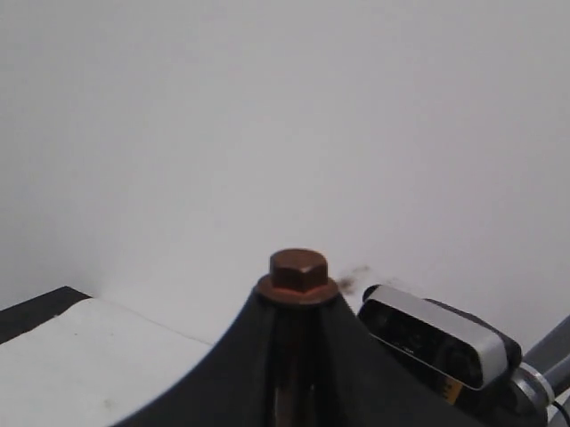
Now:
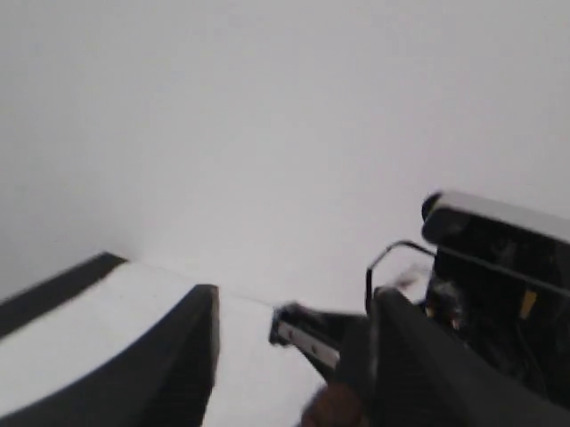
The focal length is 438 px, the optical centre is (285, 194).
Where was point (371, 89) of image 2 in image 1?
[335, 137]
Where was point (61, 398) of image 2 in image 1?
on the gripper
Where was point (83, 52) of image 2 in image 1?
[58, 73]
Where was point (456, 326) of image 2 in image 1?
moved
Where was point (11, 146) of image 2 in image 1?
out of view
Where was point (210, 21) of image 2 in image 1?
[187, 58]
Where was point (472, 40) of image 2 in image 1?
[428, 103]
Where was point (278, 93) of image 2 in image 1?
[247, 132]
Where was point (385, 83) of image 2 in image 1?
[347, 133]
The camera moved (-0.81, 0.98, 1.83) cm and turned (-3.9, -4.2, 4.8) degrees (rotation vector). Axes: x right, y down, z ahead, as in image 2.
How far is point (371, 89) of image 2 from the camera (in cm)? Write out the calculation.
Match in image 1: (335, 137)
Lens distortion: small
Without the rotation = (335, 137) rotated by (3.9, 4.2, -4.8) degrees = (362, 100)
Parallax in y = 100 − 89 = 11 px
Pixels from centre = 100 − 194 = -94 px
Depth = (focal length × move down − pixels from centre × move ahead) ÷ parallax = (438 × 0.98 − (-94) × 1.83) ÷ 11 = (429.24 − (-172.02)) ÷ 11 = 601.26 ÷ 11 = 54.7 cm
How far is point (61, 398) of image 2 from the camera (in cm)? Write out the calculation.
Match in image 1: it moves with the camera, so can't triangulate
Estimated depth ≈ 6.7 cm
